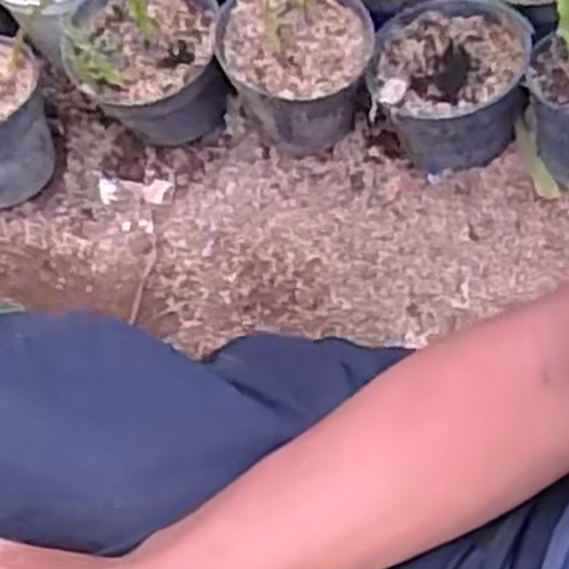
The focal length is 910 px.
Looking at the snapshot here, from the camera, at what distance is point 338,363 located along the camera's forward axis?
56.4 cm

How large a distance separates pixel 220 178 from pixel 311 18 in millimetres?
161

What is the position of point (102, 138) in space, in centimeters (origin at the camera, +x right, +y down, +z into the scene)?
(-16.9, -13.5, 87.8)

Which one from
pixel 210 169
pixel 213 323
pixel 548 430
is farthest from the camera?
pixel 210 169

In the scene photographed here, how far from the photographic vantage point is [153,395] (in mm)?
561

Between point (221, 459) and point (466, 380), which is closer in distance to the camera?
point (466, 380)

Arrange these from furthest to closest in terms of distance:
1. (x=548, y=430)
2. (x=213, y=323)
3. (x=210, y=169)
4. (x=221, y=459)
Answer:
(x=210, y=169) → (x=213, y=323) → (x=221, y=459) → (x=548, y=430)

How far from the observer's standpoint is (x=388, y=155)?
843mm

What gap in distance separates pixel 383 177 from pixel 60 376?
1.192ft

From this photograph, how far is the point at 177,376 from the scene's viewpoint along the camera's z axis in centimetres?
56.9

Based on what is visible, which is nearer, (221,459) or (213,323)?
(221,459)

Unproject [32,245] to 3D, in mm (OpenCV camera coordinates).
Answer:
(-223, -33, 838)

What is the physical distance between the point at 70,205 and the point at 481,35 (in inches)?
15.61

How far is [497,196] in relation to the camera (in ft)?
2.57

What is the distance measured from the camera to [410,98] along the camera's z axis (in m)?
0.77

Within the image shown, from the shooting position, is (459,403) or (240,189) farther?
(240,189)

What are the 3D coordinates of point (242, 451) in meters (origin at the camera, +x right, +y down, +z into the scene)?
(-0.023, 0.095, 0.514)

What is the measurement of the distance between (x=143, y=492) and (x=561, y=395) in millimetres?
246

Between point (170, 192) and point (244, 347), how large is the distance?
0.30m

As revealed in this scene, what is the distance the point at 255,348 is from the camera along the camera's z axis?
0.58 m

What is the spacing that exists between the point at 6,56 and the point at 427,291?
1.388 ft

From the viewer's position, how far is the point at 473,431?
16.56 inches

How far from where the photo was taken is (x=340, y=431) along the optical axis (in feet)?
1.47
